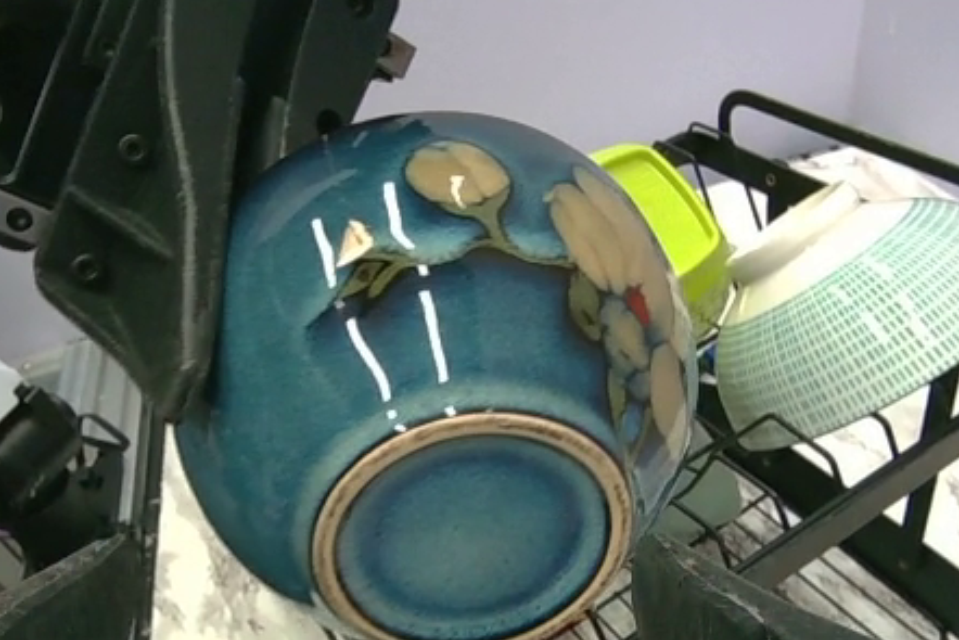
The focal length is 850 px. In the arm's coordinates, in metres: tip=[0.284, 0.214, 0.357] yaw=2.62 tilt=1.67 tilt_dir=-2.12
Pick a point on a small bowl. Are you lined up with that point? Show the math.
Small bowl: pixel (862, 296)
Going straight down, the gripper lands at: (379, 553)
Offset right in the picture ≈ 0.135 m
Offset up in the picture ≈ 0.122 m
Picture right, in the arm's axes = (cos(yaw), sin(yaw)) = (cos(2.62), sin(2.62)) = (-0.867, 0.498)
Picture up, in the arm's axes = (-sin(yaw), cos(yaw)) = (-0.498, -0.867)
Move = offset right × picture right + offset up × picture up = 0.135 × (-0.867, 0.498) + 0.122 × (-0.498, -0.867) = (-0.178, -0.039) m
Goal = tip + move = (0.284, 0.214) + (-0.178, -0.039) = (0.106, 0.175) m
Length of the move = √((-0.178)² + (-0.039)²) = 0.182 m
Lined up (within 0.02 m)? 0.182 ≥ 0.02, so no
